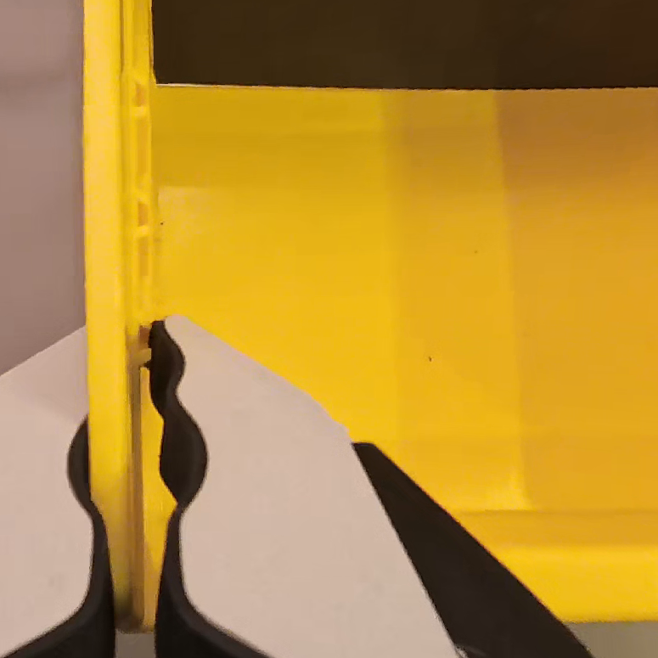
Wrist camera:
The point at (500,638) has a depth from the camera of 74mm.
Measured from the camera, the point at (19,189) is 194mm away.
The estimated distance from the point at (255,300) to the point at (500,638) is 136mm.
